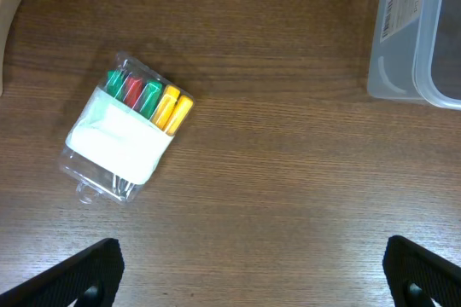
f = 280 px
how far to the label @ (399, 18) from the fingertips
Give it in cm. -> 19.5 cm
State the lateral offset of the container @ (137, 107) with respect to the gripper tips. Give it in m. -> left: 0.093 m
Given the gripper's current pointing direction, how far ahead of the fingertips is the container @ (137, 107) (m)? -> 0.143 m
